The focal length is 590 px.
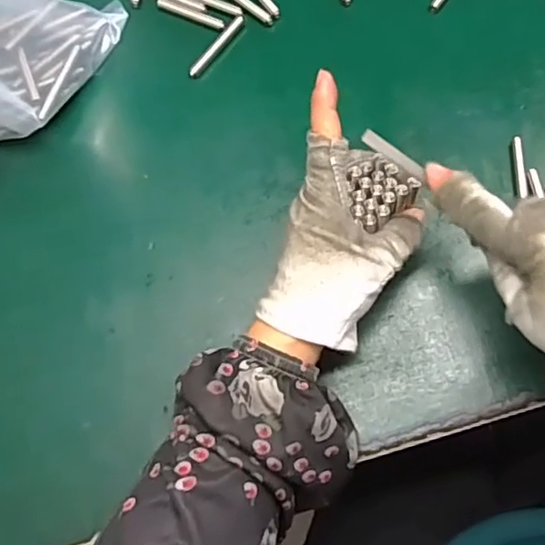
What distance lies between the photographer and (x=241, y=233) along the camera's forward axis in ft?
1.297

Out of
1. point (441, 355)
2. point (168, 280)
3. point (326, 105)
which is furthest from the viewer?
point (168, 280)

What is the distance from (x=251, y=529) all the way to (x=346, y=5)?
1.144 feet

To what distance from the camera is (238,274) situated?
39.3 centimetres

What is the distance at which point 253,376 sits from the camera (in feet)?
1.005

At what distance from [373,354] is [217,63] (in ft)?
0.788

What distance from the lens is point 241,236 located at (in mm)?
395

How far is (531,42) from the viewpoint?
383 millimetres

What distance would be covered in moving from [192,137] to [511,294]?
0.253 m

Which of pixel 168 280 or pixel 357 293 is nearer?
pixel 357 293

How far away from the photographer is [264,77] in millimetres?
421

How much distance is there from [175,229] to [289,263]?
0.117 metres

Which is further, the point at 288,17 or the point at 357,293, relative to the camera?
the point at 288,17

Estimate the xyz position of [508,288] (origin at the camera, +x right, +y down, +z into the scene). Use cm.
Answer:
(11.1, 0.7, 26.3)

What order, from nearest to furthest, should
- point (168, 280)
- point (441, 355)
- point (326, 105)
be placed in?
point (326, 105)
point (441, 355)
point (168, 280)

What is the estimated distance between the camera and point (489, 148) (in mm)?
368

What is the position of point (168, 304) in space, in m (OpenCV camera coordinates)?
(-0.062, 0.017, 0.399)

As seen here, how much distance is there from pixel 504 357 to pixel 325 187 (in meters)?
0.146

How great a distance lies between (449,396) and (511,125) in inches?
7.18

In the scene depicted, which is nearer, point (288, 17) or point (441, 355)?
point (441, 355)

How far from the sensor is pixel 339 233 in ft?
1.010

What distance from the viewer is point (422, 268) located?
36.3cm

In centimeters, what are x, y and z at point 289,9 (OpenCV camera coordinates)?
(1.4, -20.2, 42.8)
